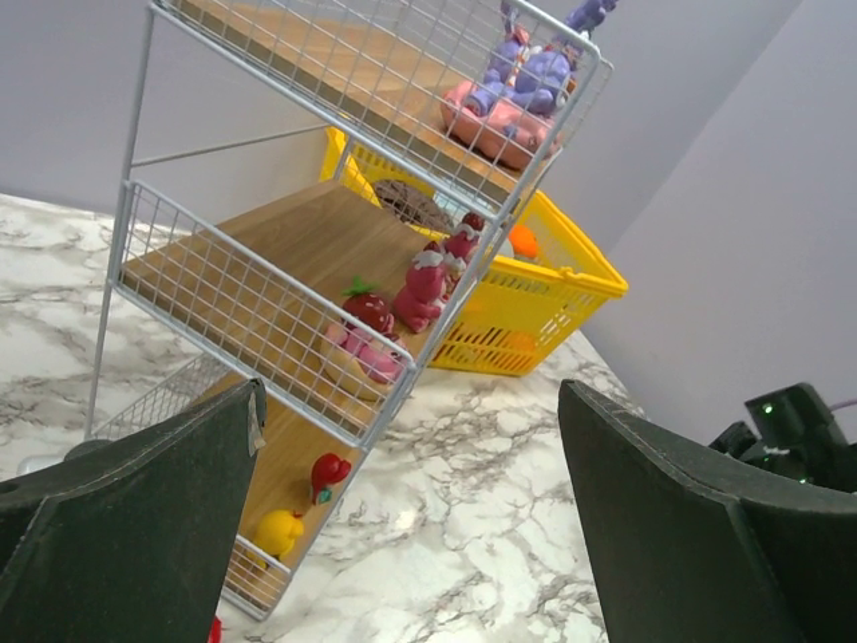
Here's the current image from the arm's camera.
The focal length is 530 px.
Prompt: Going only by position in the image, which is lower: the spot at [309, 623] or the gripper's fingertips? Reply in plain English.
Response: The spot at [309, 623] is lower in the image.

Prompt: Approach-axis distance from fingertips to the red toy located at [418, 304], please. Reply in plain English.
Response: Approximately 0.196 m.

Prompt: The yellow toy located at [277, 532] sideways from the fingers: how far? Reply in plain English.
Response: My estimate is 0.124 m left.

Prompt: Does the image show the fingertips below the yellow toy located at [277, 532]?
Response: No.

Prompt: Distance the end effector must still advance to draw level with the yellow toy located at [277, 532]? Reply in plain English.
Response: Looks like 0.069 m.

